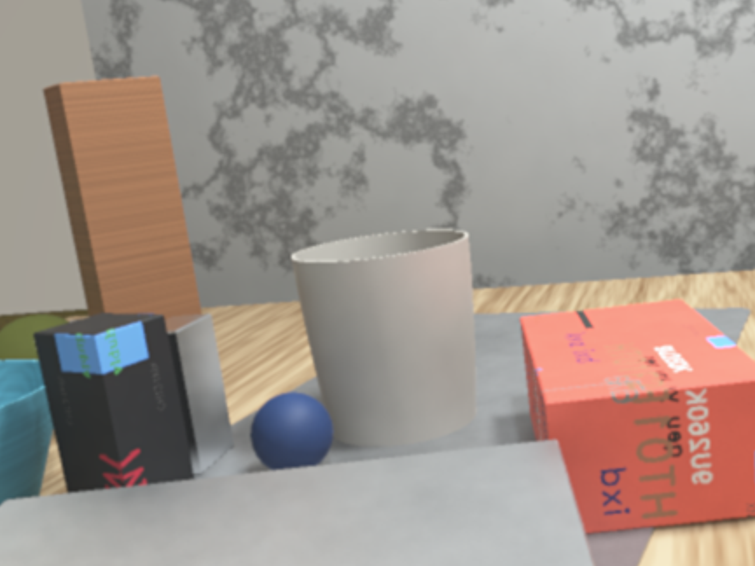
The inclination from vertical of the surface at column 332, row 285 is 2°.
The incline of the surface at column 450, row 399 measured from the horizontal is 85°.
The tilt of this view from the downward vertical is 80°.
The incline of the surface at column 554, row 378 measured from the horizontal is 0°.
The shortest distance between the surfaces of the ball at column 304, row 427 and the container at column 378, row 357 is 1.6 cm.
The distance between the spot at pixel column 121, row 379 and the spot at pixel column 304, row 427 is 8.6 cm.
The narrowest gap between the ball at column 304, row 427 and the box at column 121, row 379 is 3.0 cm.
